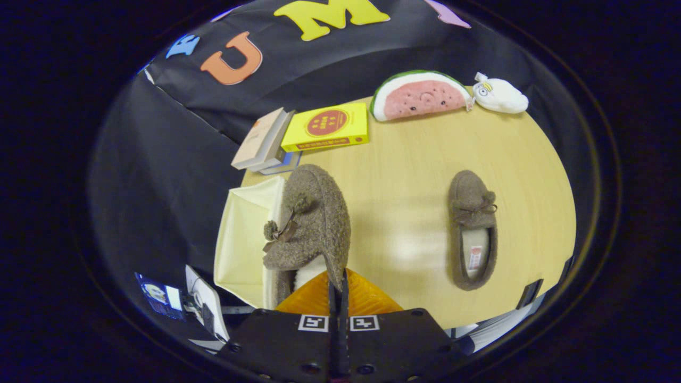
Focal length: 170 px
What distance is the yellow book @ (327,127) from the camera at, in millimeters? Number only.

465

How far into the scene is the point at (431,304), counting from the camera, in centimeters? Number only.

21.4

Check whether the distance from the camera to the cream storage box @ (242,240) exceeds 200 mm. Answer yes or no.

yes

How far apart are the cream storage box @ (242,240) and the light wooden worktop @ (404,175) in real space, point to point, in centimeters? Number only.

42.8

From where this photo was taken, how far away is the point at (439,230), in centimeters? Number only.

28.1

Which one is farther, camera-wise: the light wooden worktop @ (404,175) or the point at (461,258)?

light wooden worktop @ (404,175)

